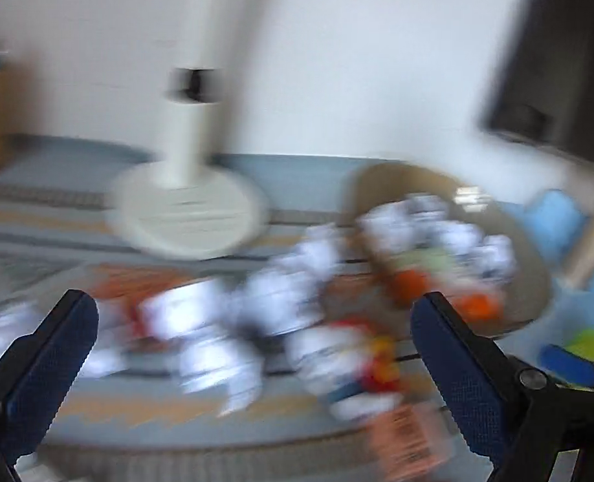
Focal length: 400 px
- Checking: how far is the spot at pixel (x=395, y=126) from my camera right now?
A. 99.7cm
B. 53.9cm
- B.
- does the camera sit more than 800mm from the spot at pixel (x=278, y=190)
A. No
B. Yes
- A.
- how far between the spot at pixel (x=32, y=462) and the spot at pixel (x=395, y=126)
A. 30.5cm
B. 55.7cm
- B.
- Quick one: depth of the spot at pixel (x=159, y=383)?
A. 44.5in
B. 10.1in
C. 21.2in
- B.
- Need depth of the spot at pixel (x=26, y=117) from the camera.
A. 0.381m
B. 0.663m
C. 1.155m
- A.
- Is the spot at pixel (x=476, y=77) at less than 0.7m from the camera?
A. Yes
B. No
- A.
